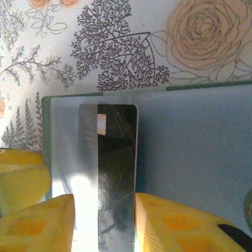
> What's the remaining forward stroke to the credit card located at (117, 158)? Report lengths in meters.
0.024m
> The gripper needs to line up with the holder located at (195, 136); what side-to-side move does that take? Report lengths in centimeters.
4.2cm to the right
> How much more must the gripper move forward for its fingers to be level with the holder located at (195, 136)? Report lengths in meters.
0.014m
